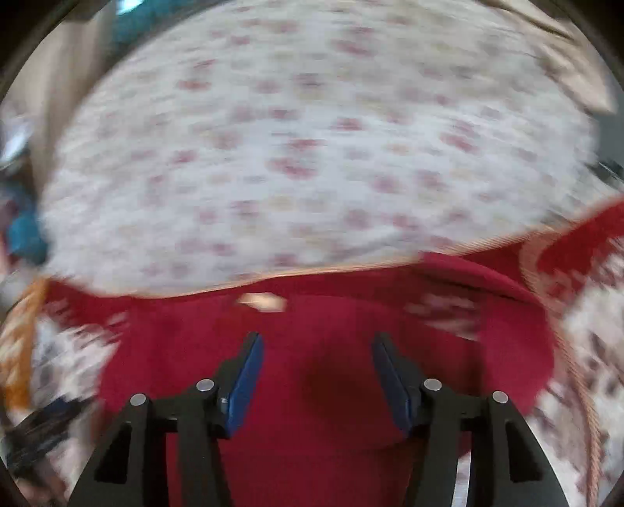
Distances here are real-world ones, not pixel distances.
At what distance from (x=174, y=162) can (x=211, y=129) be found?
0.262ft

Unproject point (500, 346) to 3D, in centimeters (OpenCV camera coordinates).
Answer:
(19.4, 7.3, 18.7)

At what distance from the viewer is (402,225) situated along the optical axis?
297mm

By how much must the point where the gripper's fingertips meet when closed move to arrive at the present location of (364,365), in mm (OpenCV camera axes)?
(44, 44, 75)

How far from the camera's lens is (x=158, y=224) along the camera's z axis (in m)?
0.334

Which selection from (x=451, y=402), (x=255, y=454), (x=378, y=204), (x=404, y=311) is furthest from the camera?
(x=378, y=204)

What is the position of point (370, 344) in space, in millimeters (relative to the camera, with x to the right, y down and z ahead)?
(54, 64, 217)

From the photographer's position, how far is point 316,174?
0.296 meters

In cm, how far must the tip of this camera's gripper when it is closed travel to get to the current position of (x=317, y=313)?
13.5

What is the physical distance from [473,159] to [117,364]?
1.880ft

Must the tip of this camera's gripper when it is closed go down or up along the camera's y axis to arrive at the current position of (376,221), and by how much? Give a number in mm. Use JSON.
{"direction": "up", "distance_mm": 108}

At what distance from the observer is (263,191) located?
306 mm

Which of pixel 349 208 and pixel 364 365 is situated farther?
pixel 349 208

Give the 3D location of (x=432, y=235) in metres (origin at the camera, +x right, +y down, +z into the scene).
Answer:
(0.163, -0.056, 0.299)

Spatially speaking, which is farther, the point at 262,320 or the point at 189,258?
the point at 189,258

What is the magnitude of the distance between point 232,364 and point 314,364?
0.464 ft

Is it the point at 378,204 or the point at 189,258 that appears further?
the point at 189,258

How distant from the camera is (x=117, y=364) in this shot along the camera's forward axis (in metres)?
0.227

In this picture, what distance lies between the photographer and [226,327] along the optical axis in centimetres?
27.1

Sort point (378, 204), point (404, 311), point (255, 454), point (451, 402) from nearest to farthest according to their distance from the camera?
point (451, 402) → point (255, 454) → point (404, 311) → point (378, 204)

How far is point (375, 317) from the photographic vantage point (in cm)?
24.0

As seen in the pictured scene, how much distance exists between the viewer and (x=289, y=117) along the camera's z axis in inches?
11.26

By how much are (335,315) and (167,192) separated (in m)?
0.320

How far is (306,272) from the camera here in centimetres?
33.3

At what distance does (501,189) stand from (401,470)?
1.223ft

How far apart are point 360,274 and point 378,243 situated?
0.157ft

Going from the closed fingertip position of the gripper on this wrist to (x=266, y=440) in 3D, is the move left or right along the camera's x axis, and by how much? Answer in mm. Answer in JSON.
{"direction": "left", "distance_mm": 40}
